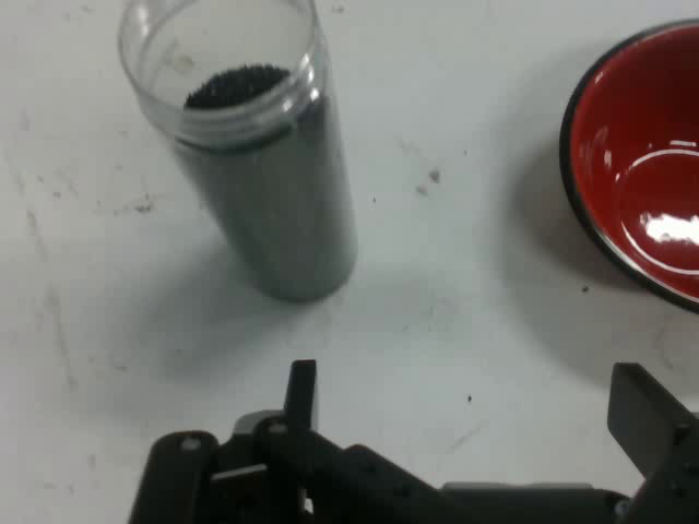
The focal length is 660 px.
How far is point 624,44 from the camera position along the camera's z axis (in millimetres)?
326

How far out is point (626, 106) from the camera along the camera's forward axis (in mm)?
346

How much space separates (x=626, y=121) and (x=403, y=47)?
0.139 metres

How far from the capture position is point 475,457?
12.73 inches

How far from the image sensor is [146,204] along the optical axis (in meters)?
0.383

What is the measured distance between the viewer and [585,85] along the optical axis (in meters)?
0.321

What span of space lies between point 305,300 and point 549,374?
0.131m

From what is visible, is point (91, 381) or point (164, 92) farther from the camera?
point (91, 381)

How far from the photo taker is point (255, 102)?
0.187m

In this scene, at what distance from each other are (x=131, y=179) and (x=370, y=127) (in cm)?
14.4

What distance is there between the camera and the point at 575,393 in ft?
1.084

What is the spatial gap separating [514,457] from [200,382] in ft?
0.533

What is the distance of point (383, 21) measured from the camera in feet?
1.362

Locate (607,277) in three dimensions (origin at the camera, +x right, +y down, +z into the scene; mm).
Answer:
(136, 9, 349)

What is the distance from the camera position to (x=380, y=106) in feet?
1.294

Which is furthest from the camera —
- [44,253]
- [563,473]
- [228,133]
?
[44,253]

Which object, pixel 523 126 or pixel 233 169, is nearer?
pixel 233 169

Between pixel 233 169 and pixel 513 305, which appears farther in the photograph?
pixel 513 305

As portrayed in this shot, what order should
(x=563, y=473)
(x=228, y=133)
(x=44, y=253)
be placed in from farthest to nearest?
1. (x=44, y=253)
2. (x=563, y=473)
3. (x=228, y=133)

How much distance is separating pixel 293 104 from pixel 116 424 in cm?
21.9

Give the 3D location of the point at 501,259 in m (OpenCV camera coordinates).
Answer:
(0.082, -0.001, 0.357)

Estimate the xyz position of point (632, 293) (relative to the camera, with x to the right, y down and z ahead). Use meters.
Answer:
(0.147, 0.016, 0.346)
